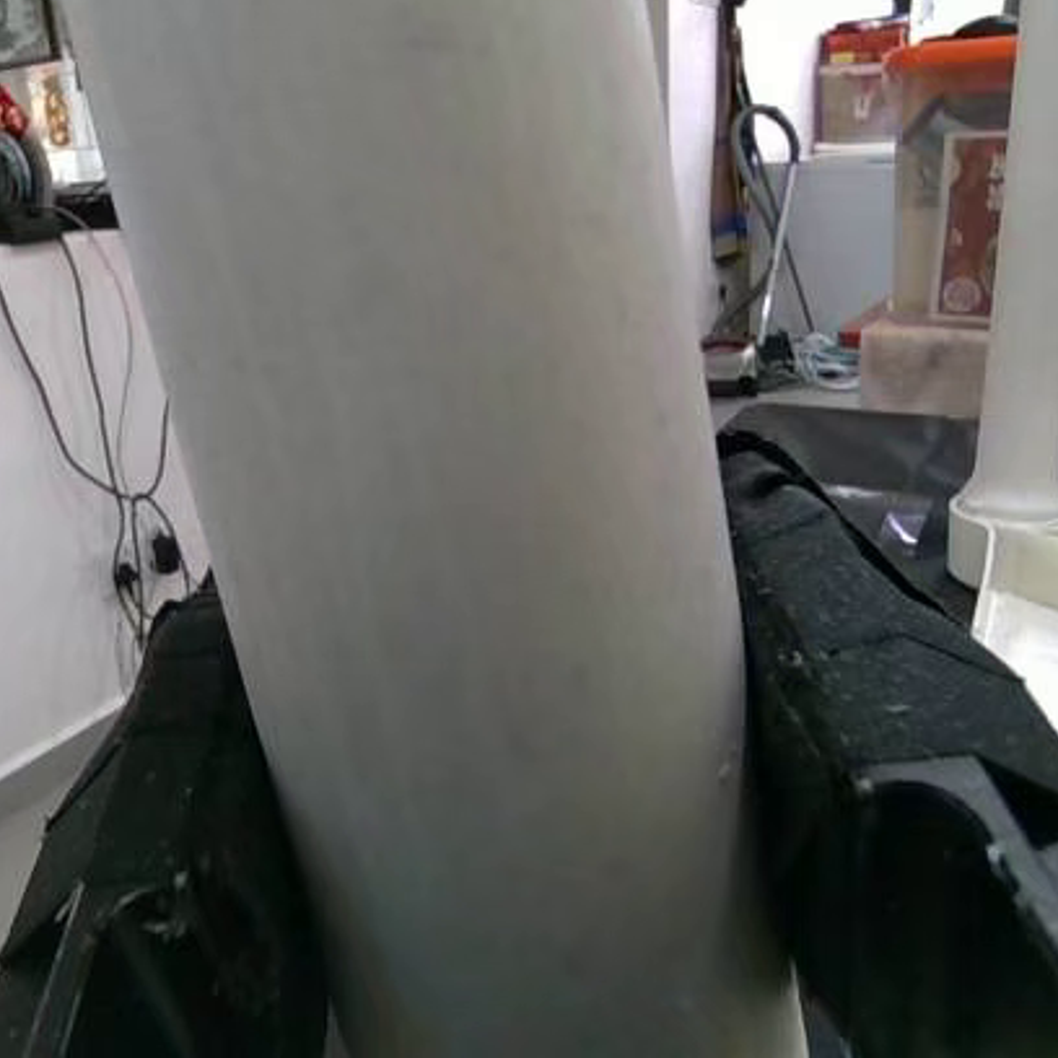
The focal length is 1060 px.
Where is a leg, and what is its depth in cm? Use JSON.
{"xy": [431, 333], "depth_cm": 5.5}
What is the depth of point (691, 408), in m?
0.06
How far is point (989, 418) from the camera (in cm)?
50.8
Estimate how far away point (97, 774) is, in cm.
7.6
